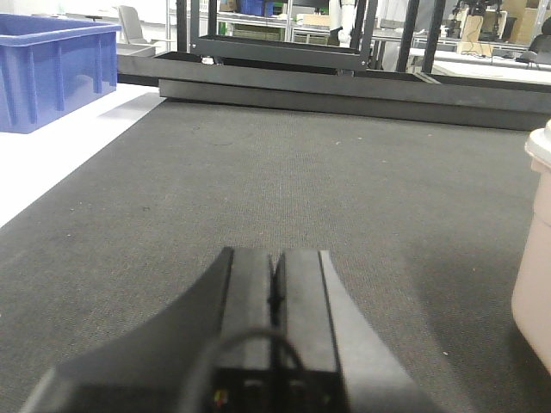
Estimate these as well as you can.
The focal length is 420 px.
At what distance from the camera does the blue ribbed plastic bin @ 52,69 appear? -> 77.7 cm
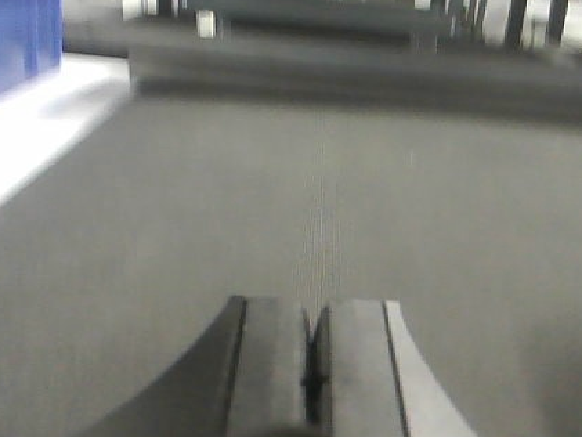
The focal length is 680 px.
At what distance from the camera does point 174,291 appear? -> 44.9 cm
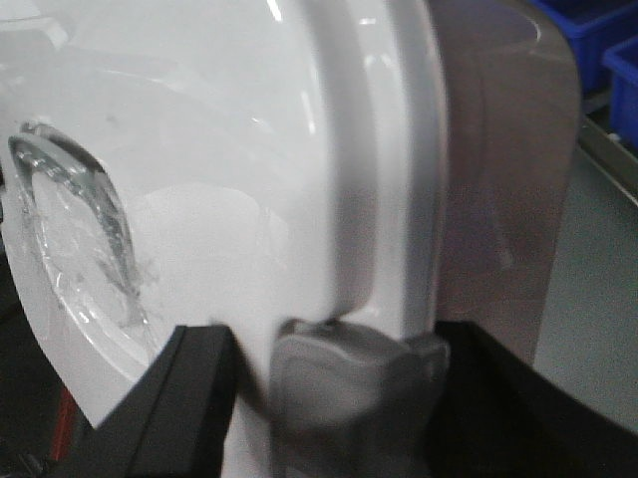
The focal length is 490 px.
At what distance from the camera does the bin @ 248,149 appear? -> 8.9 cm
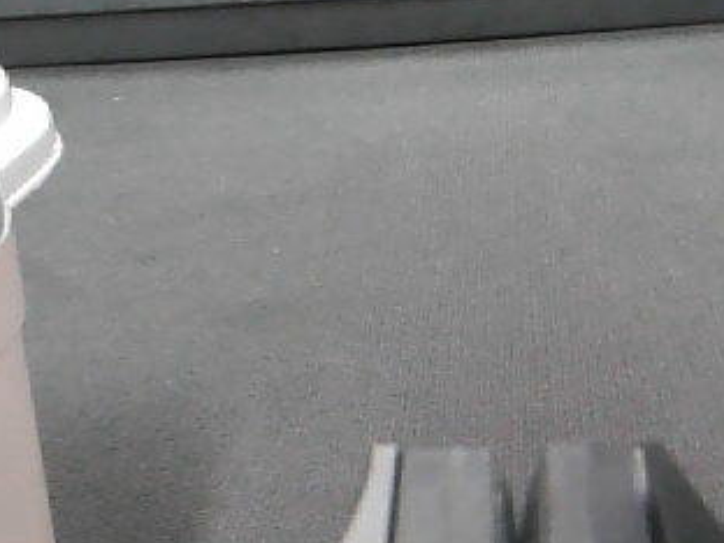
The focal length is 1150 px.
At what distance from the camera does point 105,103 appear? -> 88.4 cm
